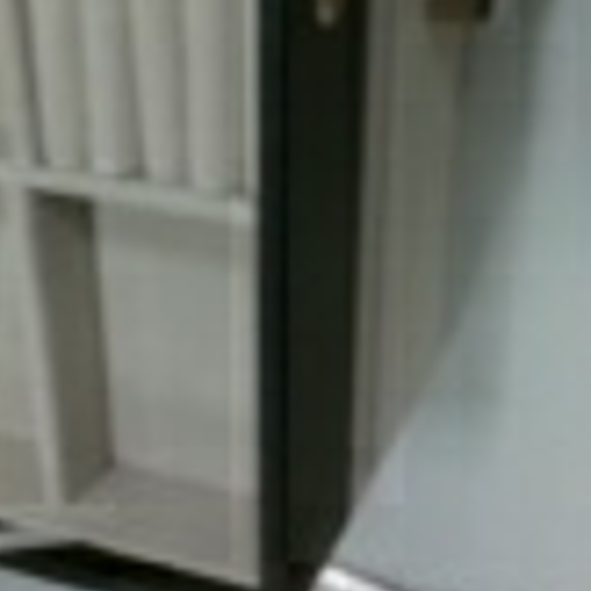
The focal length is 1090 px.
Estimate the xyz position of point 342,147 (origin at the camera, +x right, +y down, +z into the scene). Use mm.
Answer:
(8, -27, 197)

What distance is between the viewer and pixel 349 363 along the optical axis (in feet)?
0.748

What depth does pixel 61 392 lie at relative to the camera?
0.237 m

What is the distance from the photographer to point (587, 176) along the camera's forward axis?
0.270m

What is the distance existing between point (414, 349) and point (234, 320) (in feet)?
0.199

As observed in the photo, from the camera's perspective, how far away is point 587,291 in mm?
283

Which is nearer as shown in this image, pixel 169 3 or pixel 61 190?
pixel 169 3

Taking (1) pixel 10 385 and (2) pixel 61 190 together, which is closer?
(2) pixel 61 190

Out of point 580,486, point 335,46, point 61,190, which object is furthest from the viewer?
point 580,486

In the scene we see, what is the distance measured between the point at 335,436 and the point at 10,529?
0.075 meters

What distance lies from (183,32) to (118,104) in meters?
0.019

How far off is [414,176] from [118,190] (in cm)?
6.8

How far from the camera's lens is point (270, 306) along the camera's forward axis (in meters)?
0.186

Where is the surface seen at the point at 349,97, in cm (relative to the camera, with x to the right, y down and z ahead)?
(1.0, -3.6, 19.6)

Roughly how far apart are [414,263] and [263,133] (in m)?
0.090

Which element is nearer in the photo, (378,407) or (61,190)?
(61,190)

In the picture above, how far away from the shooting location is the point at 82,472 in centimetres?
25.0

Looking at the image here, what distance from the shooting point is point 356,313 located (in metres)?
0.225

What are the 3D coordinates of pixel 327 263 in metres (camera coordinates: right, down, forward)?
(0.006, -0.006, 0.202)

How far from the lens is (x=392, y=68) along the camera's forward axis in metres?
0.210

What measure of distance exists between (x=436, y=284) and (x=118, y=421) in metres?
0.086

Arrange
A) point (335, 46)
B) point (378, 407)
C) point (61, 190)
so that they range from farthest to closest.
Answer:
point (378, 407), point (61, 190), point (335, 46)

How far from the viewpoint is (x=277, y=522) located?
0.208 metres
